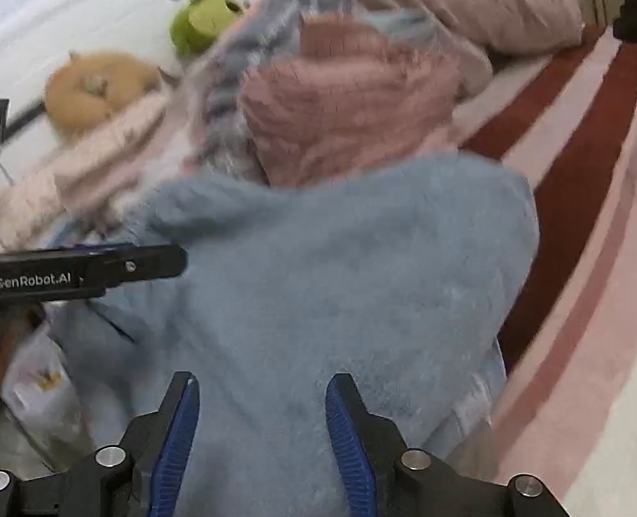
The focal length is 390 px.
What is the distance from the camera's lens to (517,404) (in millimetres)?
205

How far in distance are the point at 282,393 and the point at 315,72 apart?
0.331 metres

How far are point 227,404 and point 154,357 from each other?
0.062 m

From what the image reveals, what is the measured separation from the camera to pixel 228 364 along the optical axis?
6.86 inches

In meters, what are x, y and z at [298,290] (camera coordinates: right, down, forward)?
(-0.009, 0.015, 0.182)

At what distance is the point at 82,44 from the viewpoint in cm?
97.3

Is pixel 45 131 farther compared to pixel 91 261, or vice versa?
pixel 45 131

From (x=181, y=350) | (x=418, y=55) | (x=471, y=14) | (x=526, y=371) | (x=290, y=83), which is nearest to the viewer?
(x=181, y=350)

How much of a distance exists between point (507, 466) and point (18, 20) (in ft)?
4.937

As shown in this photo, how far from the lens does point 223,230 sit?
0.241 metres

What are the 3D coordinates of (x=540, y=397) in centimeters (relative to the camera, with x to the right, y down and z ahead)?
(14.0, 8.1, 20.3)

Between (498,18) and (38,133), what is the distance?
125.1 cm

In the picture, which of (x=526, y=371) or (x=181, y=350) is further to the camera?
(x=526, y=371)

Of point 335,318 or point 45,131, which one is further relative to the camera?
point 45,131

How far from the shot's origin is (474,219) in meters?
0.148

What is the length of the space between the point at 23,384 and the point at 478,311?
0.947 metres

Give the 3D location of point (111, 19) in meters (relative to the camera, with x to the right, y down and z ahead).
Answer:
(-0.656, -0.832, 1.013)

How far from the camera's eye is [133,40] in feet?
3.543

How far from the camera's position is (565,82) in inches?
21.09

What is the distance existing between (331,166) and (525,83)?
44.5 cm

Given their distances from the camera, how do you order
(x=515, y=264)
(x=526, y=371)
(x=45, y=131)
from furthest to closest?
(x=45, y=131), (x=526, y=371), (x=515, y=264)

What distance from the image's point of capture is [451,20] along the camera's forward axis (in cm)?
51.2

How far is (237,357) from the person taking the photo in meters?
0.174
